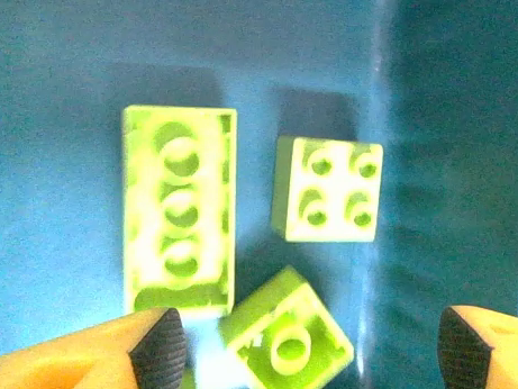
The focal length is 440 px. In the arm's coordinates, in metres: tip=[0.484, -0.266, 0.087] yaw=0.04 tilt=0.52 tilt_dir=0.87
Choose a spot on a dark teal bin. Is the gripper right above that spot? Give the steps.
Dark teal bin: pixel (52, 9)
Spot straight below the gripper: (244, 255)
Offset right in the image ≈ -0.055 m
Offset up in the image ≈ 0.079 m
Image right, in the arm's axes = (cos(yaw), sin(yaw)) = (cos(0.04), sin(0.04)) = (0.999, 0.040)
Image up, in the arm's axes = (-sin(yaw), cos(yaw)) = (-0.040, 0.999)
Move = offset right × image right + offset up × image up = -0.055 × (0.999, 0.040) + 0.079 × (-0.040, 0.999) = (-0.058, 0.077) m
Target = tip + move = (0.484, -0.266) + (-0.058, 0.077) = (0.426, -0.189) m
Distance to move = √((-0.058)² + 0.077²) = 0.096 m
Lined up (within 0.02 m)? 0.096 ≥ 0.02, so no
